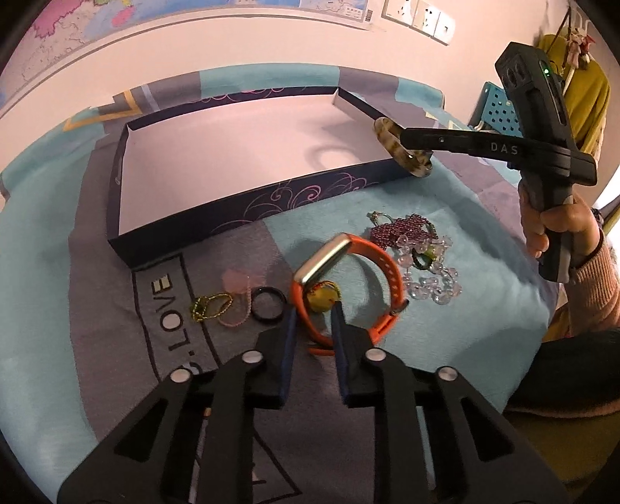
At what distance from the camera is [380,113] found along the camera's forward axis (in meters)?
0.259

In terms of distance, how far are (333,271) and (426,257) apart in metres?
0.079

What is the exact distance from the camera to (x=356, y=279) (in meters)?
0.154

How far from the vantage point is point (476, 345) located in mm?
136

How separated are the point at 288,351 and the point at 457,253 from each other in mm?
174

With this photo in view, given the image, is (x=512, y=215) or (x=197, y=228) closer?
(x=197, y=228)

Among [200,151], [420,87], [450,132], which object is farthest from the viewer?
[420,87]

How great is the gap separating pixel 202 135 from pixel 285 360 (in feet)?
0.801

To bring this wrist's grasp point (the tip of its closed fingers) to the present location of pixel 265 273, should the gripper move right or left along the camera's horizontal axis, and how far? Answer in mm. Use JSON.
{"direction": "left", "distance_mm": 29}

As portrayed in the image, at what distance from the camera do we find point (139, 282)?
123 mm

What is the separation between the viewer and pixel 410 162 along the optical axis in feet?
0.496

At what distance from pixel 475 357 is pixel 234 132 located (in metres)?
0.308

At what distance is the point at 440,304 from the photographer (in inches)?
5.99

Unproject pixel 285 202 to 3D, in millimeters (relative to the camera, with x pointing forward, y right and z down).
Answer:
(167, -19, -34)

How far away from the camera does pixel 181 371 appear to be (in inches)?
2.49

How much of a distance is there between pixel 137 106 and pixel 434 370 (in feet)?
1.517

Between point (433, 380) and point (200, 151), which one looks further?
point (200, 151)

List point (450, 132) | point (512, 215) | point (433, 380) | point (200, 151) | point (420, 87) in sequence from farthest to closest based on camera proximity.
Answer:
point (420, 87) > point (512, 215) > point (200, 151) > point (450, 132) > point (433, 380)

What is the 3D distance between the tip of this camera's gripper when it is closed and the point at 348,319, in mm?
24

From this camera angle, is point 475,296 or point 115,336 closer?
point 115,336

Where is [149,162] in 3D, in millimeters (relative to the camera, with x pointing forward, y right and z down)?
(185, -162, -87)

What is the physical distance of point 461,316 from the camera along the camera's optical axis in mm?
148

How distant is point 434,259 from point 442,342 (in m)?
0.066

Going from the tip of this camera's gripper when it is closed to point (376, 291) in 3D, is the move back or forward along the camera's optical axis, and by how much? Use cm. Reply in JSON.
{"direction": "forward", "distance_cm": 2.1}

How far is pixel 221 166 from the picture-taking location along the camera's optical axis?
0.635 ft

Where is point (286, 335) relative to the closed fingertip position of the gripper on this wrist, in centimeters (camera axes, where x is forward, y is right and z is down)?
(-4.1, -1.0, -0.1)

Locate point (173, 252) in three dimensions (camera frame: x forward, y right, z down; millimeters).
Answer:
(141, -93, 1)
